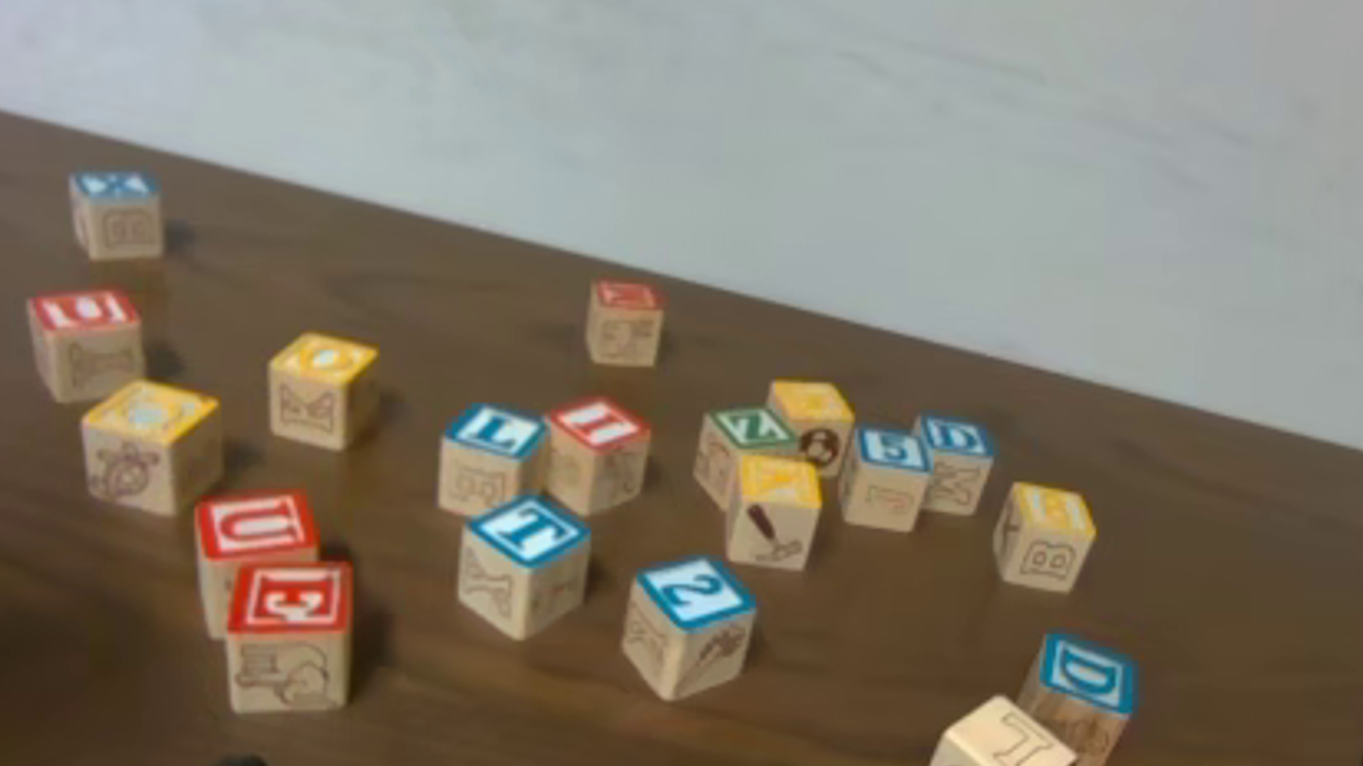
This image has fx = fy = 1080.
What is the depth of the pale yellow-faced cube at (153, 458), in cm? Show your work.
Actual span ≈ 4.2 cm
Opposite edges: (153, 384), (153, 510)
Span in pixels = 510 − 384 = 126 px
Depth = focal length × actual span / span in pixels = 1080 × 4.2 / 126 = 36.0 cm
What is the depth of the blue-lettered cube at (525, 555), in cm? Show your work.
Actual span ≈ 4.4 cm
Opposite edges: (514, 635), (534, 497)
Span in pixels = √((534 − 514)² + (635 − 497)²) = 139 px
Depth = focal length × actual span / span in pixels = 1080 × 4.4 / 139 = 34.2 cm
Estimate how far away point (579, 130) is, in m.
0.58
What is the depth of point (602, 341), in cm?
50.7
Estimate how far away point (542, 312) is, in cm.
54.3
